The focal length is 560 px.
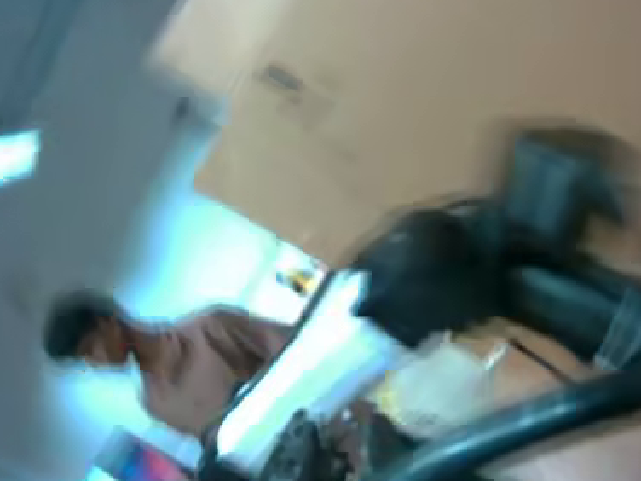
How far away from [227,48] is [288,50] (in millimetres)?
99

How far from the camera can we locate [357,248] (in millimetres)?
978

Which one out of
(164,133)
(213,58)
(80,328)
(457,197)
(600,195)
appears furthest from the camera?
(164,133)

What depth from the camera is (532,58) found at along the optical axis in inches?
36.50

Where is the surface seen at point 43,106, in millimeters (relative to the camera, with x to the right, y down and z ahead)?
(-1662, -807, 3414)

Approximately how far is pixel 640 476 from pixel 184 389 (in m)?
1.173

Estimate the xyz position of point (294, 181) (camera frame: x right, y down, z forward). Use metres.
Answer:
(-0.043, -0.100, 0.946)

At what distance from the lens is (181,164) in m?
3.523

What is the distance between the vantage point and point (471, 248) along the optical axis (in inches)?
12.59

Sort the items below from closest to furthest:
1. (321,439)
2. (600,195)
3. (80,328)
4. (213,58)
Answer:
(321,439)
(600,195)
(213,58)
(80,328)

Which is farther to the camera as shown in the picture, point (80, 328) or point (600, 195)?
point (80, 328)

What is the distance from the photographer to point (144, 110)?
3459 millimetres

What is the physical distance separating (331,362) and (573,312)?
15.4 cm

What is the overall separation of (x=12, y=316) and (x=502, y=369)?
341.2cm

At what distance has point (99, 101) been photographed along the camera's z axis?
135.34 inches

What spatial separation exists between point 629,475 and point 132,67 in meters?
3.434

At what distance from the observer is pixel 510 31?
0.917 m

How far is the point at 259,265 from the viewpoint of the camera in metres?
3.640

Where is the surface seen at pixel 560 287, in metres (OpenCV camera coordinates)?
(0.135, 0.026, 0.303)

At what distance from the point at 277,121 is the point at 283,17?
0.167 m

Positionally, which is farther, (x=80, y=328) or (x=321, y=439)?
(x=80, y=328)

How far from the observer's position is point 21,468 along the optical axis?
12.010 feet

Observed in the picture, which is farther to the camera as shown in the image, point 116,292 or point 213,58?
point 116,292
